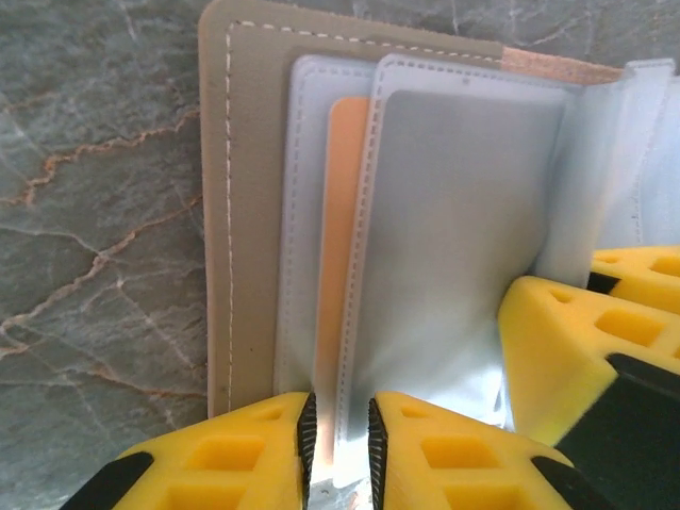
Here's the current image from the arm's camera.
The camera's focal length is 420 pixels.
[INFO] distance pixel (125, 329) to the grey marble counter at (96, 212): 2.2cm
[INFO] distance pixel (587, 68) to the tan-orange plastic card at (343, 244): 7.3cm
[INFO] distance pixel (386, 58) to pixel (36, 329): 7.5cm
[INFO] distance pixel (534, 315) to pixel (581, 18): 6.8cm
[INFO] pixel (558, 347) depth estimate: 8.2cm
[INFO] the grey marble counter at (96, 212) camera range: 6.6cm
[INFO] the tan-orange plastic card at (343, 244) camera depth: 8.0cm
